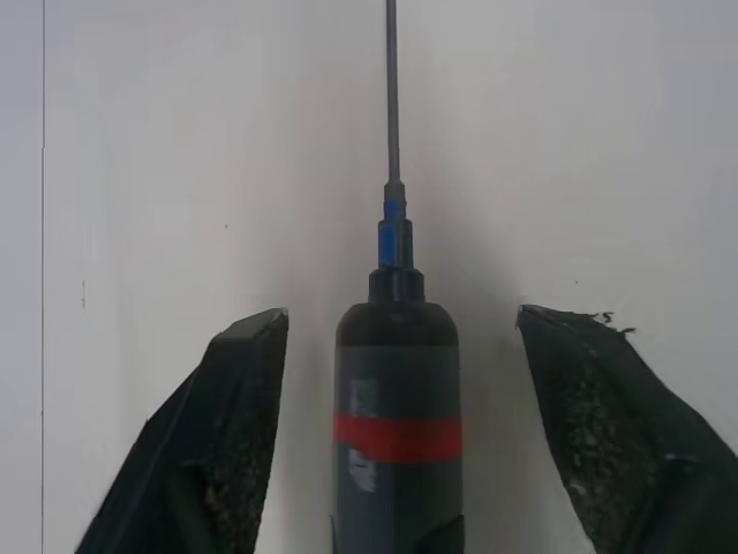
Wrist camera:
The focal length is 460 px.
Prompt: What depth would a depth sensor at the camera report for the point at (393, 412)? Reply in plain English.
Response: Somewhere near 8.7 cm.

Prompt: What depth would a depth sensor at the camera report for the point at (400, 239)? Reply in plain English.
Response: Somewhere near 10.7 cm.

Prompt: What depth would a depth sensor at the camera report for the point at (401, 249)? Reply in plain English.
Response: Somewhere near 10.5 cm.

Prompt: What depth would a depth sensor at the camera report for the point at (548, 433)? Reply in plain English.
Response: Somewhere near 9.0 cm.

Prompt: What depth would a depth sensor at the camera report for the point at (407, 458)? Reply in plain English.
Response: Somewhere near 8.5 cm.

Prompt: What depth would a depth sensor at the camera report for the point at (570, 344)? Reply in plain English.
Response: Somewhere near 7.7 cm.

